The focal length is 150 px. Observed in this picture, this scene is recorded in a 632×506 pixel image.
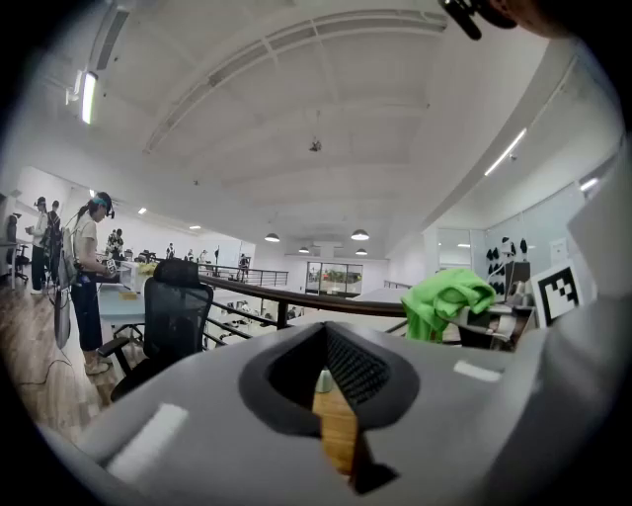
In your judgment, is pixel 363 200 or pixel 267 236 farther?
pixel 267 236

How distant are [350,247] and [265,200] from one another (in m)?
4.181

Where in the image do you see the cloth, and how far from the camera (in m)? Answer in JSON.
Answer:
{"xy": [445, 302], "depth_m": 0.158}

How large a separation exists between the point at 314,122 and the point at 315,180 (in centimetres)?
166.2

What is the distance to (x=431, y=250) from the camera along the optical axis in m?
2.845

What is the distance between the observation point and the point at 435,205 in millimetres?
1828

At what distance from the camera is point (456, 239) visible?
8.854 ft

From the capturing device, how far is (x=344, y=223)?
591.0 centimetres

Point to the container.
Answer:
(323, 380)

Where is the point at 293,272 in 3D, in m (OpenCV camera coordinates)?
(-1.352, 1.139, 7.722)

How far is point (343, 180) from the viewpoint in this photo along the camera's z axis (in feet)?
11.757

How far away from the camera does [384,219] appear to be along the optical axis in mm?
5200

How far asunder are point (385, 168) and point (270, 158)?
263.9 centimetres

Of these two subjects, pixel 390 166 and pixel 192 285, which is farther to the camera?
pixel 390 166

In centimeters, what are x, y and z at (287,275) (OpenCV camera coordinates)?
(-167.6, 130.4, 773.0)

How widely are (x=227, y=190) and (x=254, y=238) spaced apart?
2.223 meters

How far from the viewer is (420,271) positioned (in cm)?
318.0

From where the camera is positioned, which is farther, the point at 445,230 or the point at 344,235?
the point at 344,235

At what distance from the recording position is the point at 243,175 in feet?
11.503
